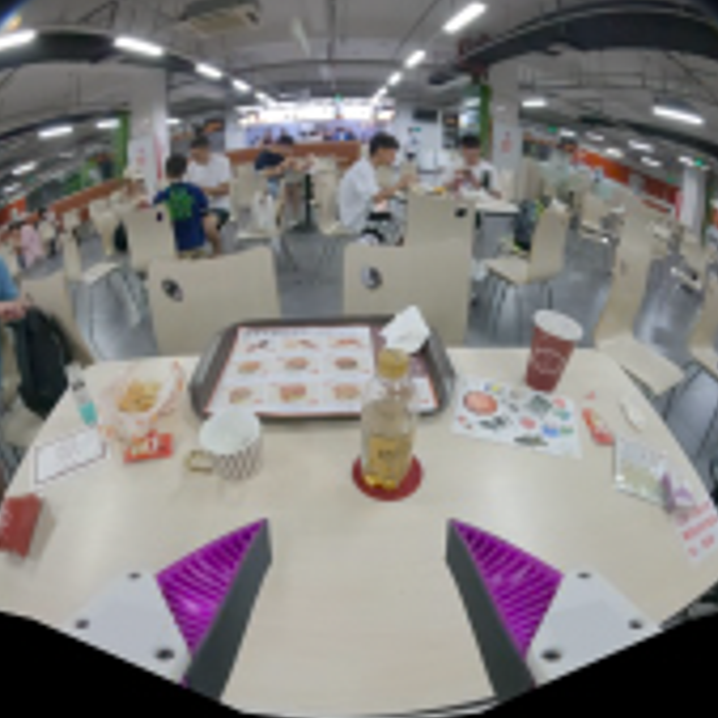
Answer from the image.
Compute the norm of the vector from the surface at column 499, row 333 to the surface at column 401, row 99. (Unit: centimetres) 635.7
depth of the surface at column 401, row 99
(Unit: centimetres) 611.8
distance from camera to the surface at column 652, row 375 in centimetres? 118.6
Between the surface at column 601, row 490 and the surface at column 392, row 562, which is at greater depth? surface at column 601, row 490
Looking at this photo, what's the depth of the surface at column 499, row 333 in centimetres? 235.1
camera to the surface at column 359, row 567 distance pls
(Unit: centimetres) 35.1
What is the depth value of the surface at column 647, row 465 in centimetres? 44.5
Report the point-to-point distance between the surface at column 647, row 465 and the surface at column 359, row 567. (Unit: centimetres) 48.4
